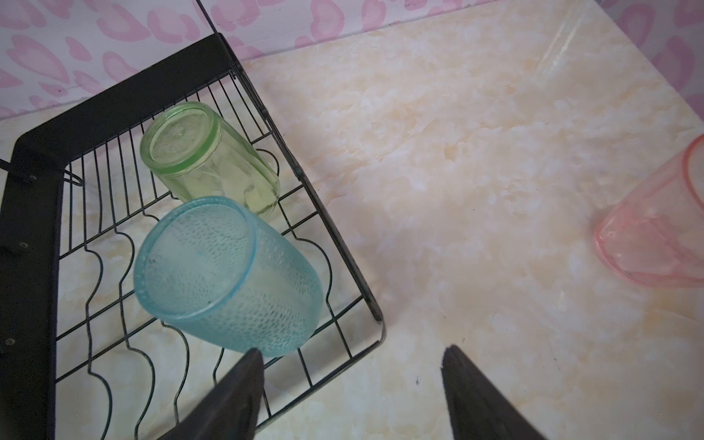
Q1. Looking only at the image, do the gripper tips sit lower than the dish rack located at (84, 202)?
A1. Yes.

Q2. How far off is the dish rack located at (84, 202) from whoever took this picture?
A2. Looking through the camera, the dish rack is about 322 mm away.

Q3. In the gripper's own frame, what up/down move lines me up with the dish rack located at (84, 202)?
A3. The up/down move of the end effector in its own frame that lines it up with the dish rack located at (84, 202) is 36 mm down.

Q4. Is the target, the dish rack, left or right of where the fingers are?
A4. With respect to the fingers, the dish rack is located on the left.

